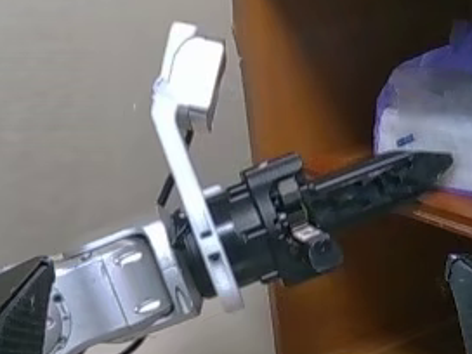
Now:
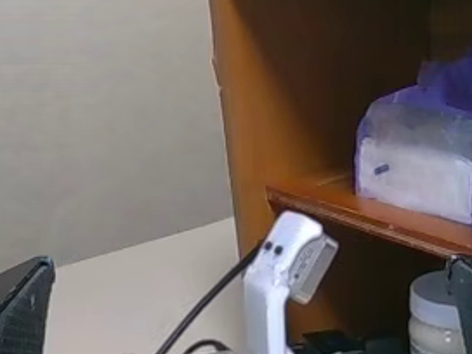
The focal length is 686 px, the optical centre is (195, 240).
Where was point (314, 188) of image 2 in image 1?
[340, 163]
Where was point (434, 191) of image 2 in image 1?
[465, 163]
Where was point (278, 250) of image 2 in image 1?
moved
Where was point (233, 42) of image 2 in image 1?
[252, 8]
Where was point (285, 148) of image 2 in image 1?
[309, 121]
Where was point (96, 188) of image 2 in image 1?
[127, 166]
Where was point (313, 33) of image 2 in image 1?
out of view
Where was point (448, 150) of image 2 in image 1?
out of view
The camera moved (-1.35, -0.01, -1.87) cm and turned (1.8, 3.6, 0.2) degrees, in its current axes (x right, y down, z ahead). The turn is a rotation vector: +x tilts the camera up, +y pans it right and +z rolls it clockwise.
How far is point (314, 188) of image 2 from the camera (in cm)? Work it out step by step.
Match in image 1: (340, 163)
Lens distortion: small
Without the rotation = (340, 163) rotated by (-1.8, -3.6, -0.2) degrees = (295, 185)
Parallax in x = 295 − 314 = -19 px
Pixels from centre = 295 − 195 = 100 px
Depth = (focal length × move right − pixels from centre × move ahead) ÷ parallax = (686 × (-1.35) − 100 × (-1.87)) ÷ (-19) = (-926.1 − (-187)) ÷ (-19) = -739.1 ÷ (-19) = 38.9 cm
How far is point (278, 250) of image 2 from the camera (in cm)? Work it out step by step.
Match in image 1: it moved, so can't triangulate
Depth ≈ 35.7 cm
